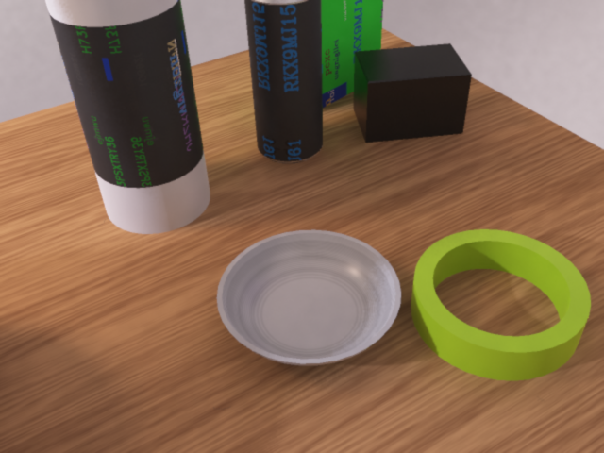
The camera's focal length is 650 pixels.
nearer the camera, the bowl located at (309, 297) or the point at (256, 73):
The bowl located at (309, 297).
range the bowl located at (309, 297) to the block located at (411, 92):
200 millimeters.
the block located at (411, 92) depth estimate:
506 millimeters.
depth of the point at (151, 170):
419 millimeters.
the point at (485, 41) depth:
2608 millimeters.
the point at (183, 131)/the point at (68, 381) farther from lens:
The point at (183, 131).
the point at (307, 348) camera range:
366 millimeters.
